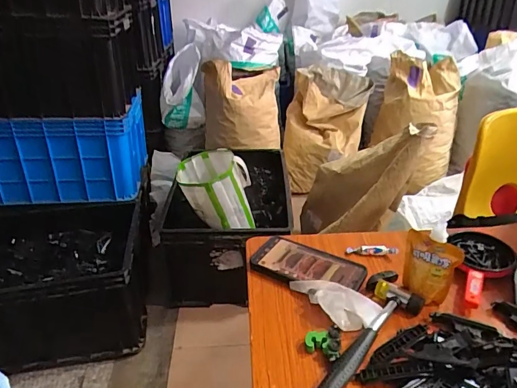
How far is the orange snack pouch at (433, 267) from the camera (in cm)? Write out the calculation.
Opposite edges: (431, 230), (431, 306)
True size parallel to the image plane ~ 9.9 cm
Apparent size = 306 - 230 = 76 px
Focal length ~ 410 px
Distance from the camera = focal length * true size / apparent size = 410 * 9.9 / 76 = 53.4 cm
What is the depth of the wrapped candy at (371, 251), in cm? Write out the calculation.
Opposite edges: (345, 251), (398, 250)
True size parallel to the image plane ~ 8.2 cm
Apparent size = sqrt((398 - 345)**2 + (251 - 250)**2) = 53 px
Distance from the camera = focal length * true size / apparent size = 410 * 8.2 / 53 = 63.4 cm
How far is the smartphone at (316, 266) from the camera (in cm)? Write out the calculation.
Opposite edges: (257, 250), (361, 286)
True size parallel to the image plane ~ 16.3 cm
Apparent size = sqrt((361 - 257)**2 + (286 - 250)**2) = 110 px
Distance from the camera = focal length * true size / apparent size = 410 * 16.3 / 110 = 60.8 cm
